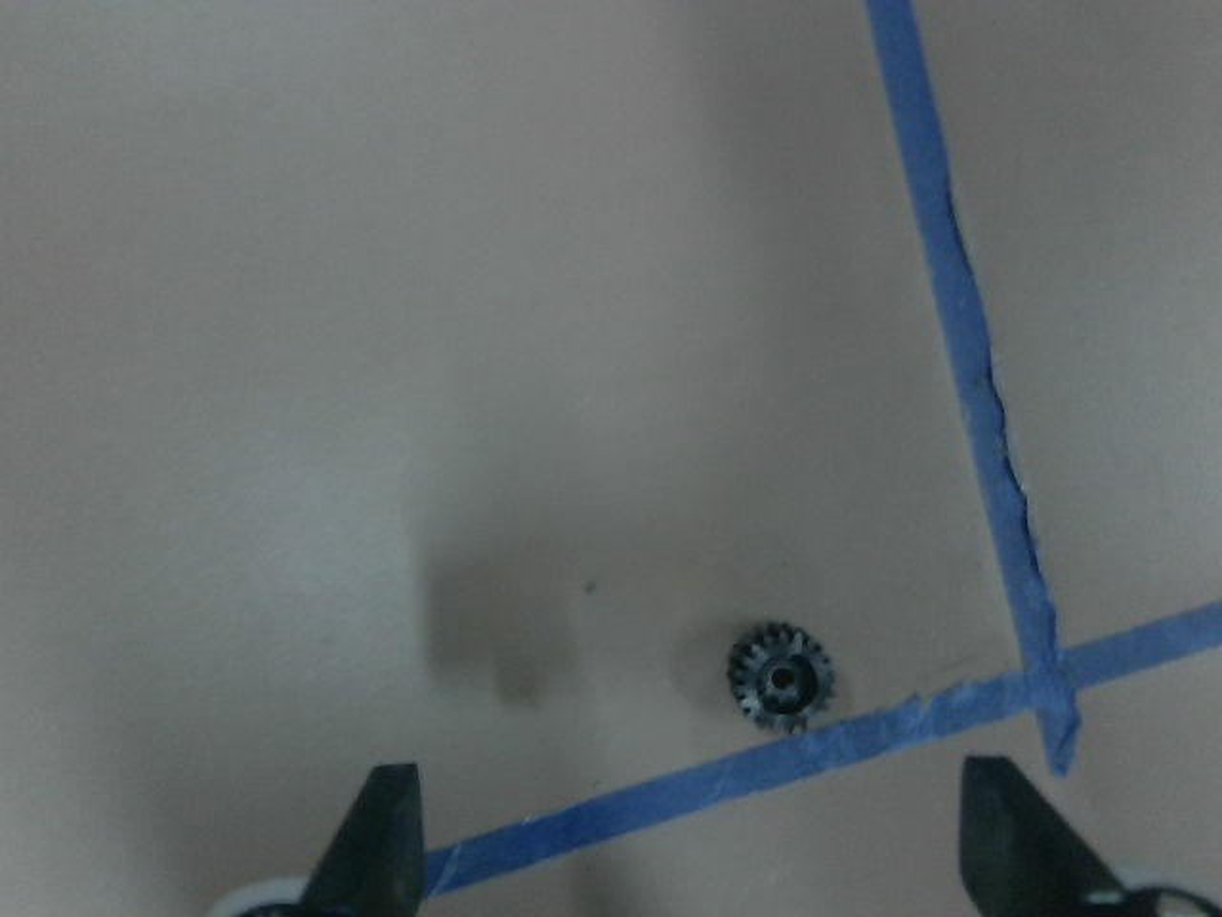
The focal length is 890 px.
> Please tell me the depth of the gear at x=783, y=679 as seen from the camera. Report lengths in centimetres.
18.8
> Please work out how wide the gear at x=783, y=679 is. Report lengths in centimetres.
2.3
